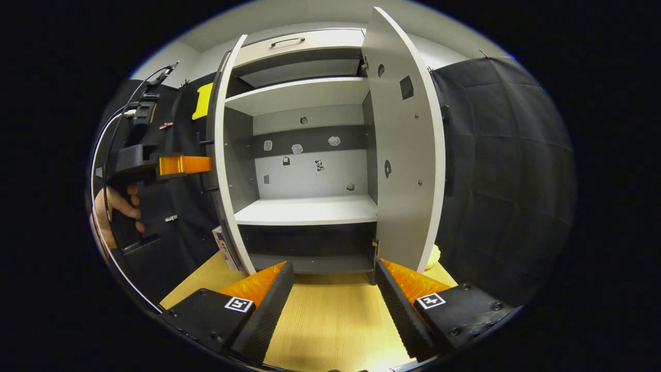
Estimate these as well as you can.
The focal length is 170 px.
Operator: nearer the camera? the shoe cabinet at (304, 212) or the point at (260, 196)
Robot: The shoe cabinet at (304, 212).
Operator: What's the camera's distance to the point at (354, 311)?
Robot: 385 millimeters.
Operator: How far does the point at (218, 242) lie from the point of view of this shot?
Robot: 506 millimeters.
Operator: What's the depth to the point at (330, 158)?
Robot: 674 millimeters.
